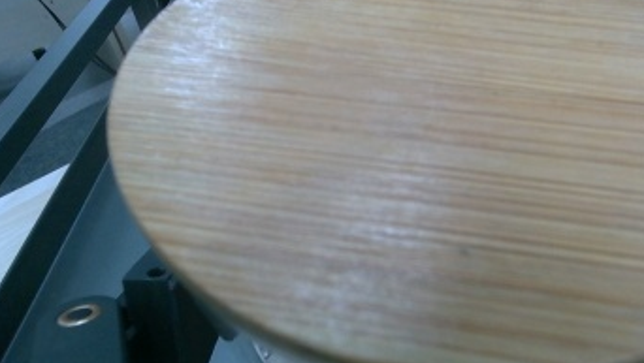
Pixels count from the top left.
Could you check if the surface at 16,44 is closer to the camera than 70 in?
Yep
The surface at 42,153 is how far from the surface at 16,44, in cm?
About 34.0 cm
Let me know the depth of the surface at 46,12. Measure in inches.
About 50.6 in
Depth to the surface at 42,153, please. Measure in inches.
About 51.4 in
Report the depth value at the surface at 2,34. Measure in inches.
About 49.4 in
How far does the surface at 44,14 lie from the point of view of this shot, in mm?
About 1287 mm
